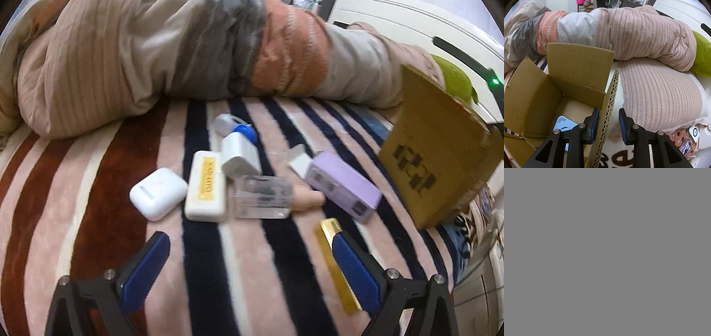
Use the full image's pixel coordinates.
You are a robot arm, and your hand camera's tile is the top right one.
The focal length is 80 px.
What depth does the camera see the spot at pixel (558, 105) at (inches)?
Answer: 8.6 inches.
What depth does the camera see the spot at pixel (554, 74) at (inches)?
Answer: 5.8 inches.
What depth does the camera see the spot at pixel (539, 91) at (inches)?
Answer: 5.3 inches.
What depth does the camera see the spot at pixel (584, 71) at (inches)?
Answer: 5.1 inches.
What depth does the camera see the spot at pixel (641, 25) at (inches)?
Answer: 6.9 inches.
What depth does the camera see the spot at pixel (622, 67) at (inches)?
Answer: 11.9 inches.
